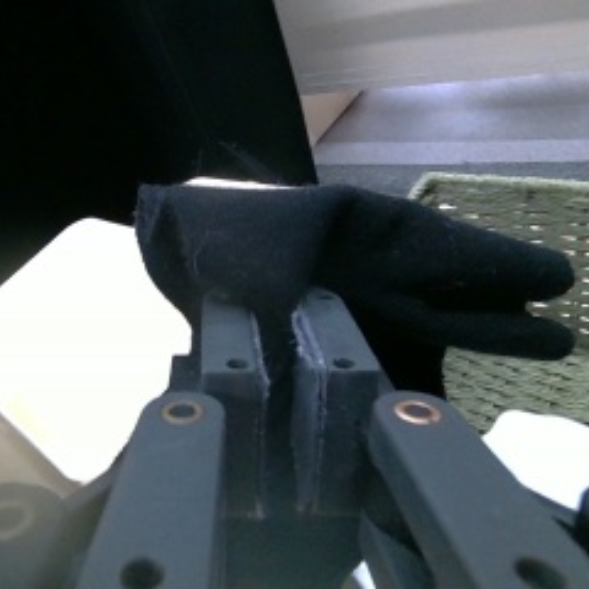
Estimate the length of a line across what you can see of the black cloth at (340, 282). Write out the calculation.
True span ≈ 8.6 cm
Opposite edges: (142, 253), (526, 310)
Span in pixels = sqrt((526 - 142)^2 + (310 - 253)^2) = 388 px
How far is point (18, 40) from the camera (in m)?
1.315
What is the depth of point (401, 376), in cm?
12.2
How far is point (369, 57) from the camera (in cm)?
153.8
